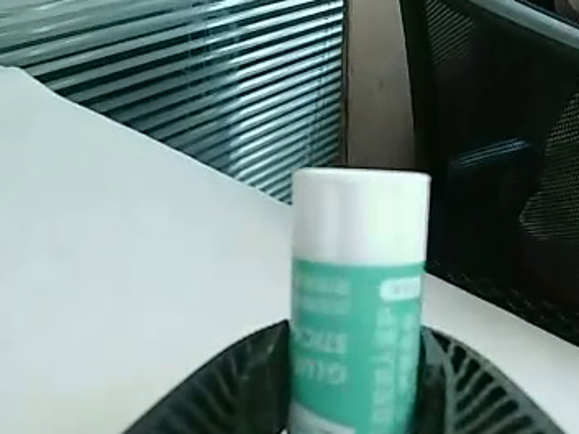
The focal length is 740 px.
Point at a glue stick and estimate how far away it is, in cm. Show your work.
Pixel: (356, 267)
Endpoints: (291, 396), (415, 400)
Size in the image = sqrt((415 - 291)**2 + (400 - 396)**2) = 124 px
True size ~ 2.1 cm
Depth = focal length * true size / size in the image = 740 * 2.1 / 124 = 12.5 cm
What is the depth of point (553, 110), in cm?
59.8
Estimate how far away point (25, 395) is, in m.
0.408
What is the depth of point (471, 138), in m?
0.669
